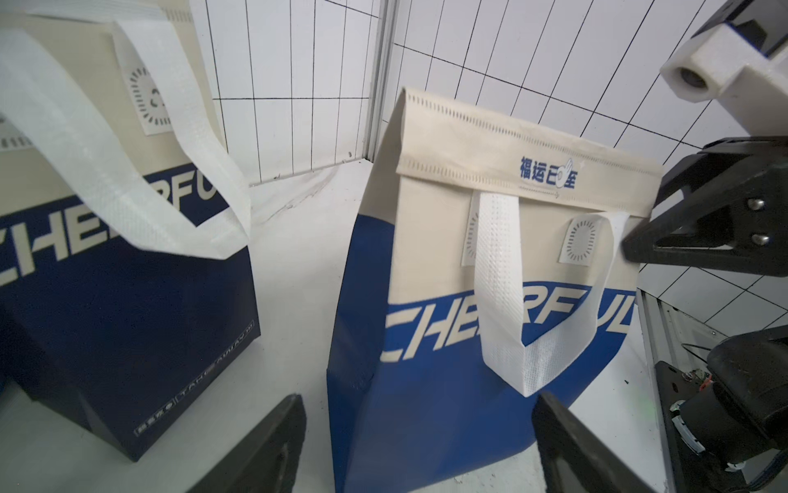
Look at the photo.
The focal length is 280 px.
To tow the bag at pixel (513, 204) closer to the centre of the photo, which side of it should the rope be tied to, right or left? left
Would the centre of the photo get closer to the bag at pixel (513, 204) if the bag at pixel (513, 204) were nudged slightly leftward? yes
